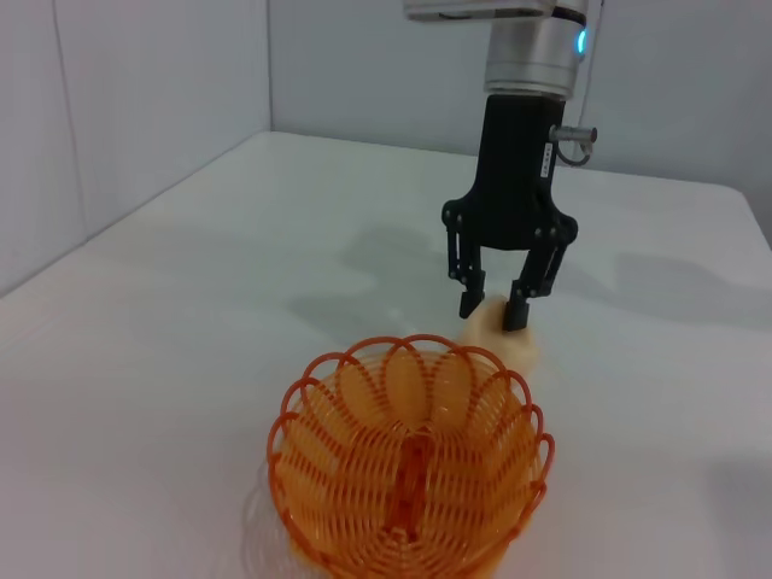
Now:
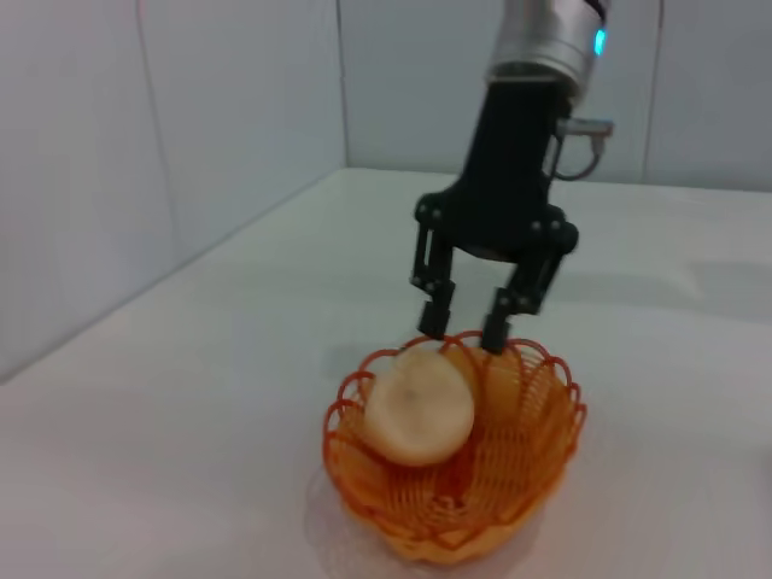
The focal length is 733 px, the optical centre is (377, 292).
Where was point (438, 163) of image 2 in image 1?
[372, 130]
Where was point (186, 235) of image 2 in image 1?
[96, 204]
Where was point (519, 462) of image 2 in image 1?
[472, 485]
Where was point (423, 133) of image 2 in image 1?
[355, 100]
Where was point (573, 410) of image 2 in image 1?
[535, 438]
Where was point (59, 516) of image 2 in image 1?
out of view
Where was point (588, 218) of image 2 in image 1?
hidden
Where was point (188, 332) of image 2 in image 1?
[101, 318]
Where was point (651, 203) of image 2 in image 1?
[583, 189]
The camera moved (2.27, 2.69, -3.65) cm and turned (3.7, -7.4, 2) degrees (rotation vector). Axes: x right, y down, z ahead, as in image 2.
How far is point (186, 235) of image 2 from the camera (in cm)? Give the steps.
Match in image 1: (96, 204)
Lens distortion: small
Corrected for the turn = (96, 204) rotated by (-3.7, 7.4, -2) degrees = (199, 262)
Parallax in y = 262 - 235 = 27 px
Pixels from centre = 262 - 292 = -30 px
Depth = (focal length * move down - pixels from centre * move ahead) / parallax = (733 * 2.69 - (-30) * (-3.65)) / 27 = (1971.77 - 109.5) / 27 = 1862.27 / 27 = 69.0 cm
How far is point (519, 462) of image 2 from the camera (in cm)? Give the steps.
Match in image 1: (472, 485)
Lens distortion: small
Corrected for the turn = (472, 485) rotated by (-3.7, 7.4, -2) degrees = (581, 537)
Parallax in y = 537 - 462 = 75 px
Pixels from centre = 537 - 292 = 245 px
Depth = (focal length * move down - pixels from centre * move ahead) / parallax = (733 * 2.69 - 245 * (-3.65)) / 75 = (1971.77 - (-894.25)) / 75 = 2866.02 / 75 = 38.2 cm
